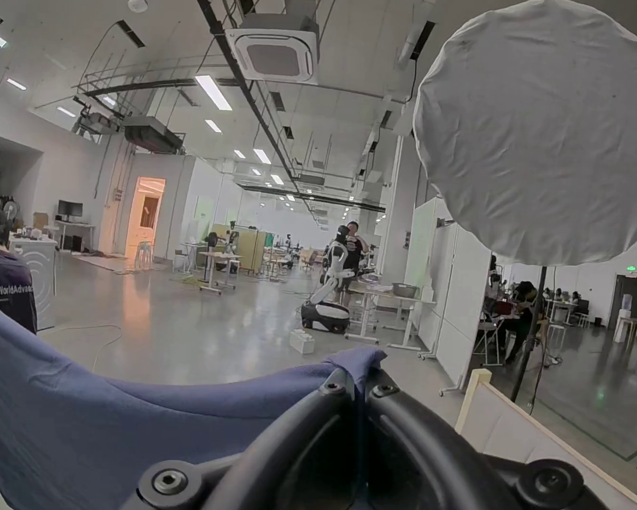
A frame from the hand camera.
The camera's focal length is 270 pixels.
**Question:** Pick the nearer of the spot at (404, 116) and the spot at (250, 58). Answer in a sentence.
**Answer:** Comparing the spot at (404, 116) with the spot at (250, 58), the nearer to the camera is the spot at (250, 58).

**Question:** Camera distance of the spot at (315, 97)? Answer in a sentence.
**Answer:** The z-distance from the camera to the spot at (315, 97) is 5.94 metres.

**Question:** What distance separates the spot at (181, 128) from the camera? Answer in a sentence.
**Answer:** Relative to the camera, the spot at (181, 128) sits at a depth of 6.28 metres.

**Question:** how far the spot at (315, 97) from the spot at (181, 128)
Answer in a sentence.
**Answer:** From the spot at (315, 97) to the spot at (181, 128) it is 3.67 metres.

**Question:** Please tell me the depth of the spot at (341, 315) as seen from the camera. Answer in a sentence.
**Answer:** In this image, the depth of the spot at (341, 315) is roughly 3.78 metres.

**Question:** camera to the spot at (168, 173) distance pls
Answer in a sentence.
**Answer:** From where the picture was taken, the spot at (168, 173) is about 6.30 metres away.

